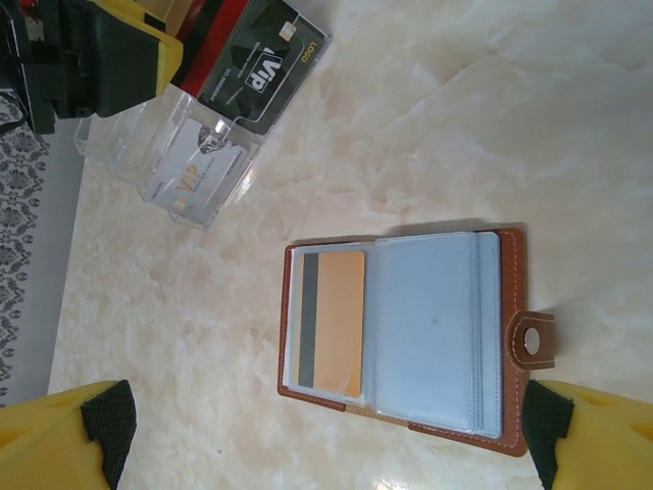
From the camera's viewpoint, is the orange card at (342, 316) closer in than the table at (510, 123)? nope
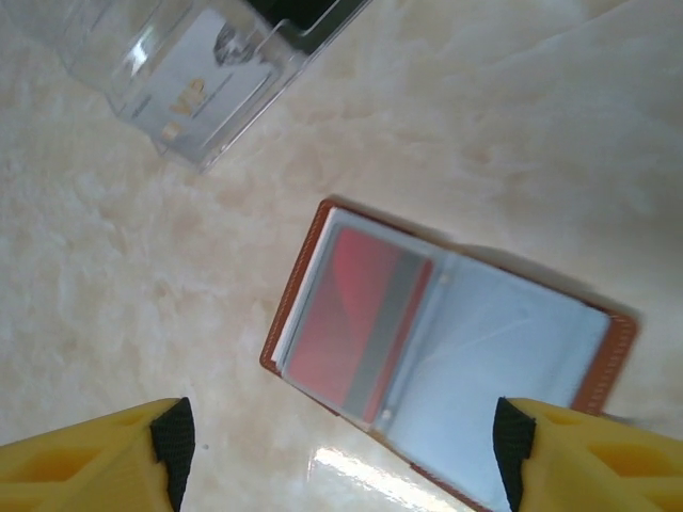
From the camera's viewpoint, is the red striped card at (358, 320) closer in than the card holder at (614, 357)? nope
